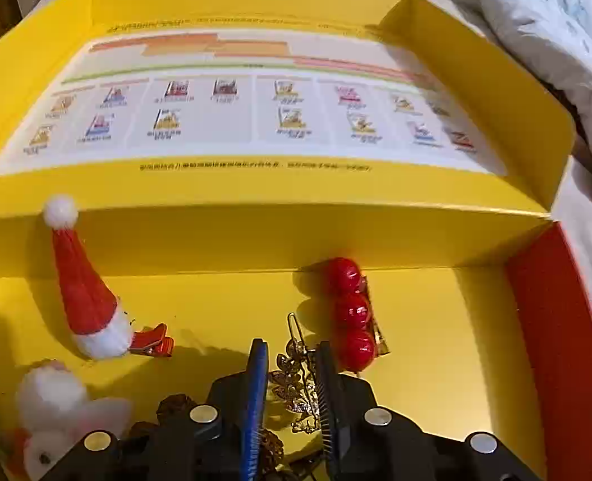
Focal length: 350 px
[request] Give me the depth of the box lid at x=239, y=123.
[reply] 159 mm
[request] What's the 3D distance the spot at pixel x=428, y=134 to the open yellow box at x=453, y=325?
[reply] 106 mm
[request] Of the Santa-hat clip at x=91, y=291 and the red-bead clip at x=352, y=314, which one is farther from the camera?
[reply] the red-bead clip
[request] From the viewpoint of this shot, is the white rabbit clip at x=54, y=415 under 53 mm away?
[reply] no
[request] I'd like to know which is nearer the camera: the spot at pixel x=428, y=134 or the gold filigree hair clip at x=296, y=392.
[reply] the gold filigree hair clip at x=296, y=392
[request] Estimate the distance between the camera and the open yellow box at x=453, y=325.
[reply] 171 mm
